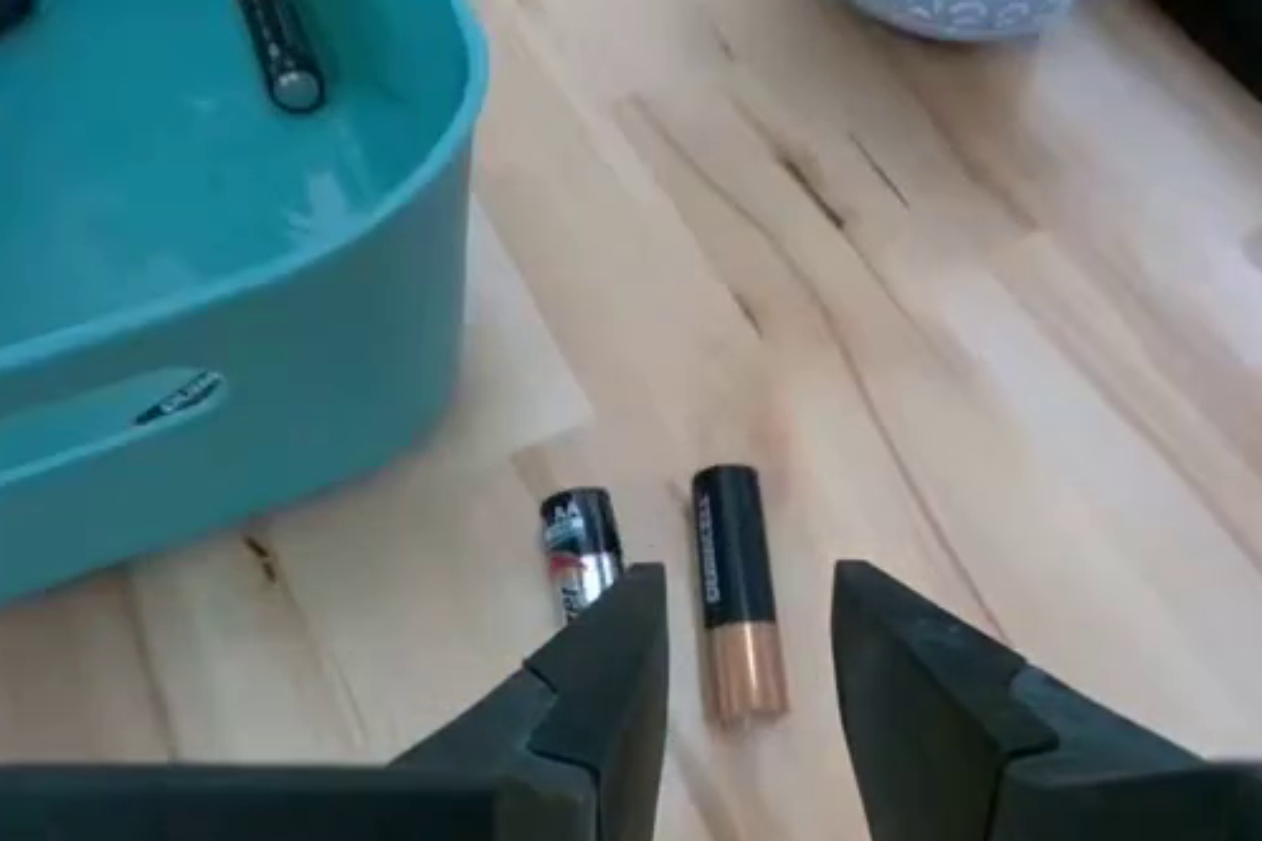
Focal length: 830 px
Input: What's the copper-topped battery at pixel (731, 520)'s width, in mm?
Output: 13
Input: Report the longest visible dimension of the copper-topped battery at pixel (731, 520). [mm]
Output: 48
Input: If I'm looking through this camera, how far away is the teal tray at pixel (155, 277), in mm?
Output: 183
